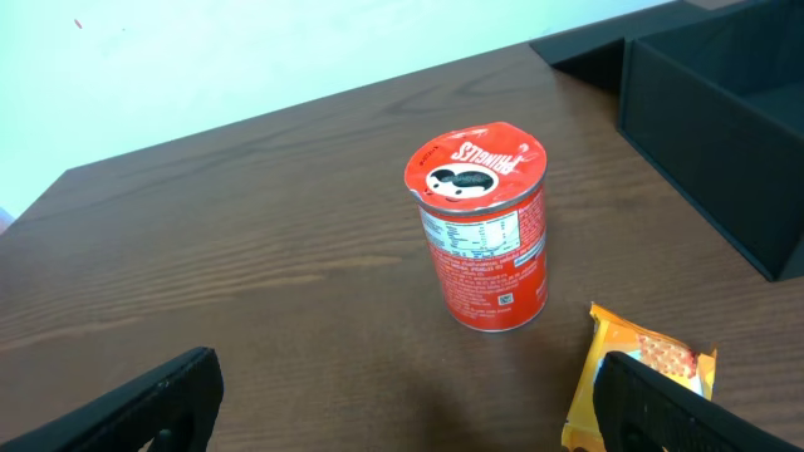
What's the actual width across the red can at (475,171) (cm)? Around 6.0 cm.
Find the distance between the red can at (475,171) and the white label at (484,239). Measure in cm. Around 3.5 cm.
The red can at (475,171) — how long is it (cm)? Around 11.7 cm.
